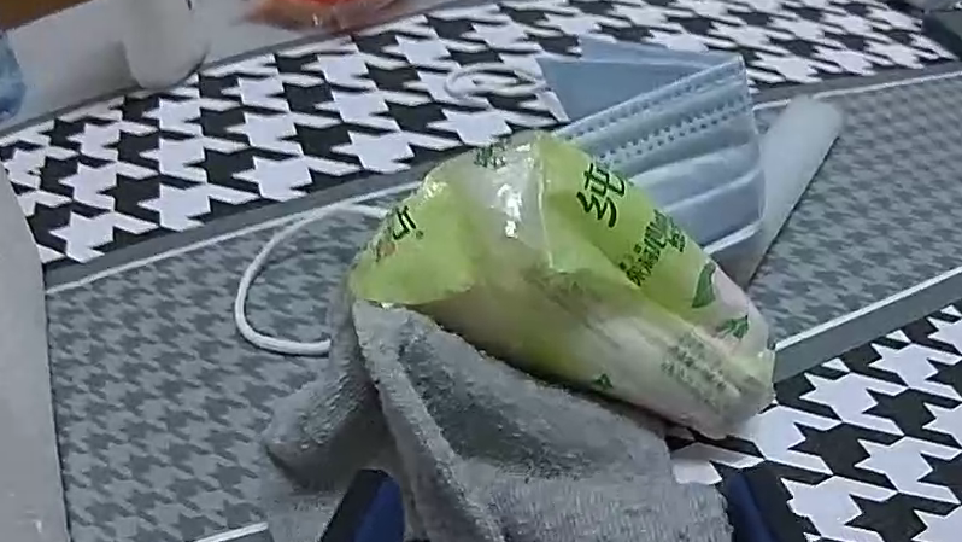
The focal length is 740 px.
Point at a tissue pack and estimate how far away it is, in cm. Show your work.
Location: (591, 296)
Opposite edges: (542, 377), (627, 177)
Span in pixels = sqrt((627 - 542)^2 + (377 - 177)^2) = 217 px
Actual span: about 4.3 cm
Distance from the camera = focal length * actual span / span in pixels = 740 * 4.3 / 217 = 14.7 cm
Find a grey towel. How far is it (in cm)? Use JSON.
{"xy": [555, 513], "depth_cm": 11.7}
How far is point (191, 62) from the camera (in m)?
0.29
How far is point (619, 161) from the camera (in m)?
0.18
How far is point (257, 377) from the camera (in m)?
0.18
